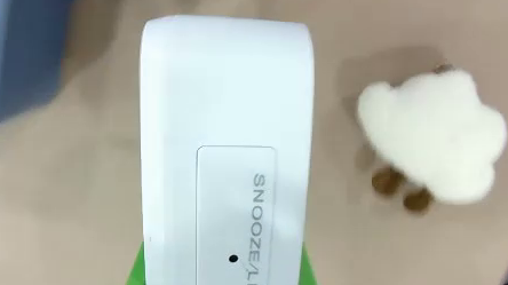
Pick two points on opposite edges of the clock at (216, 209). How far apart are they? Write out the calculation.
Actual size ≈ 4.4 cm
Opposite edges: (143, 209), (304, 209)
Size in pixels = 304 - 143 = 161 px
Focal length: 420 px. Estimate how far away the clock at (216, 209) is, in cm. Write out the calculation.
Depth = focal length × actual size / size in pixels = 420 × 4.4 / 161 = 11.5 cm
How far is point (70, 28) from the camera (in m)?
0.27
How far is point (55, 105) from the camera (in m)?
0.29
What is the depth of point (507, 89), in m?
0.24
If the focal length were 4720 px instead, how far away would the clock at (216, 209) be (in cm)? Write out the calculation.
Depth = focal length × actual size / size in pixels = 4720 × 4.4 / 161 = 129.0 cm
